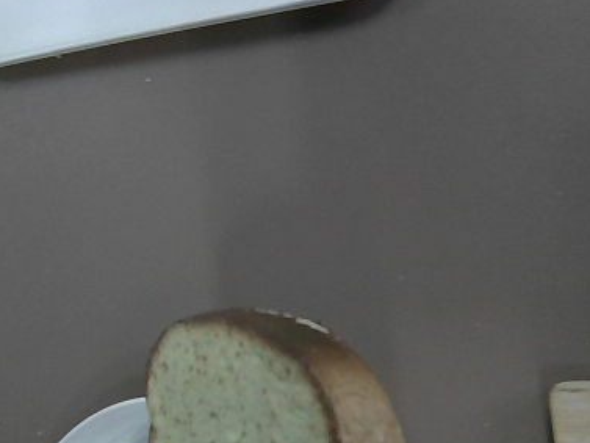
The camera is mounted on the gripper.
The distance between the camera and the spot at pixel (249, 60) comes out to 364 millimetres.
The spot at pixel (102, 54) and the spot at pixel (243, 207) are 131 millimetres apart.
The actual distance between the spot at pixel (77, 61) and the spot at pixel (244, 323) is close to 301 millimetres.
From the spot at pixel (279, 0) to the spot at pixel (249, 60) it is 32 millimetres.
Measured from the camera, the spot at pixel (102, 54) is 409 millimetres away.
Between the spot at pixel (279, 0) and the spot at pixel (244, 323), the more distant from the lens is the spot at pixel (279, 0).
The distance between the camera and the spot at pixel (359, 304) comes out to 325 millimetres.
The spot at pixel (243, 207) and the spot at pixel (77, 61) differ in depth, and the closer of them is the spot at pixel (243, 207).
